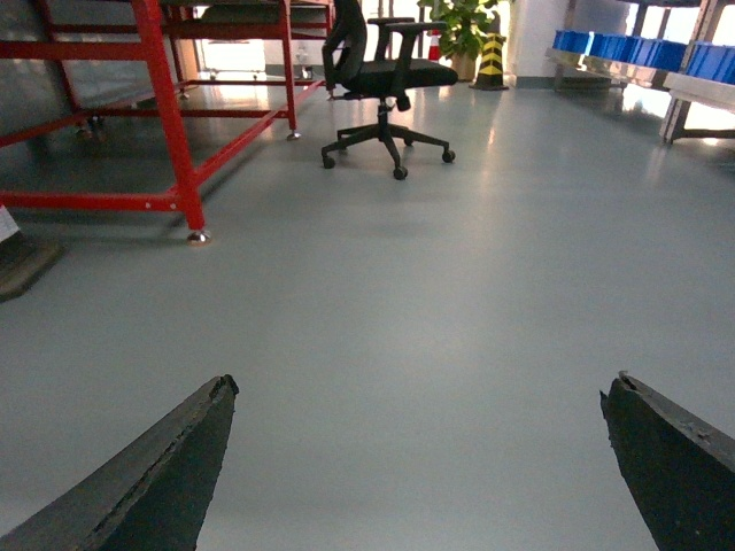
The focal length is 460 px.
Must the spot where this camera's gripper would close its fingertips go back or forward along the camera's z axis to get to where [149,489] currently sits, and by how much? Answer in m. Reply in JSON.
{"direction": "back", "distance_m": 0.029}

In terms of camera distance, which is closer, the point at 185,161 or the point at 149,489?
the point at 149,489

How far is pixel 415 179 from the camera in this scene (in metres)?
2.03

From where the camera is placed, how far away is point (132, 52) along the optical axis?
1.18m

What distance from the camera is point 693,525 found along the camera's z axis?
7.6 cm

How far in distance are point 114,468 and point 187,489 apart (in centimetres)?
1.5

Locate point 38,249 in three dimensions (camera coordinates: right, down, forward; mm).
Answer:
(-1003, -110, 1368)

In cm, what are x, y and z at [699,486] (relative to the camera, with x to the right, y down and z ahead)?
(5.2, 3.2, 7.3)

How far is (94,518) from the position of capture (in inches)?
2.49

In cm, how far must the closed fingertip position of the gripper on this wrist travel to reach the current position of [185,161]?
143.2

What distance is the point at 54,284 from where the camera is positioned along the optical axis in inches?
49.65

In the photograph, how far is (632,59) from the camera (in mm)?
2756

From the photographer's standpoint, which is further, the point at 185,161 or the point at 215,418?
the point at 185,161

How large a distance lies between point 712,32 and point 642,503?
120.19 inches

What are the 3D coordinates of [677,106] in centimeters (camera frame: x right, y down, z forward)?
(165.9, -99.2, 250.9)

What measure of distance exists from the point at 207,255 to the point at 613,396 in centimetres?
142.3

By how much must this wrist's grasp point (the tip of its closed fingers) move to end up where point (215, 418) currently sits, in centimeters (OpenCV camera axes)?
(-4.1, 0.4, -0.9)

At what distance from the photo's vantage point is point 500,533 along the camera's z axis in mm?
664

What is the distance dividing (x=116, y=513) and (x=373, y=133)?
2.25 meters

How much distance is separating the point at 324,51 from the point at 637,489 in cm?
218.9

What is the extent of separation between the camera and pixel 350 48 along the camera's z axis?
1872mm

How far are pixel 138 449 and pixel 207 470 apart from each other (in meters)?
0.02

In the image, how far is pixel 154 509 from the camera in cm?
7.4
